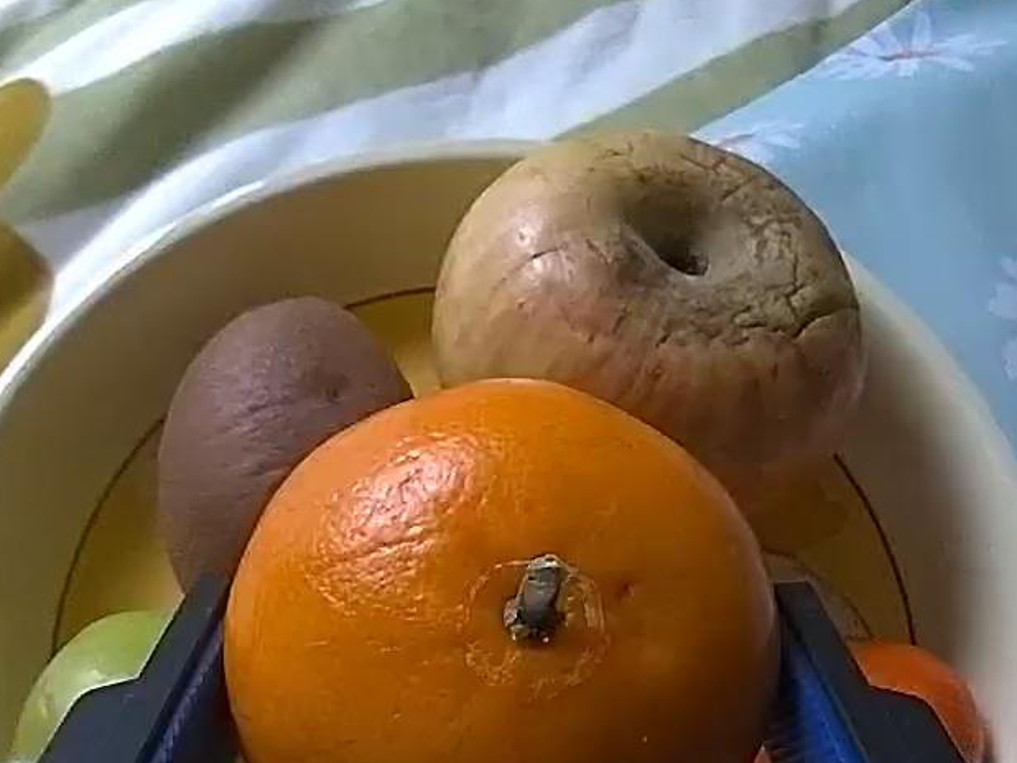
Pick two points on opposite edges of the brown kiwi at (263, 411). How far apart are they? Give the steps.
Actual span ≈ 5.0 cm
Endpoints: (159, 516), (358, 318)
Span in pixels = sqrt((358 - 159)^2 + (516 - 318)^2) = 281 px
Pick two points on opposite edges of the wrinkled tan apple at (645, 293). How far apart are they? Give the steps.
Actual span ≈ 6.9 cm
Endpoints: (463, 215), (861, 386)
Span in pixels = sqrt((861 - 463)^2 + (386 - 215)^2) = 433 px
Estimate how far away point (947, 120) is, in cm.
26.6
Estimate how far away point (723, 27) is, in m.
0.55
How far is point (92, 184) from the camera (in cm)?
46.8
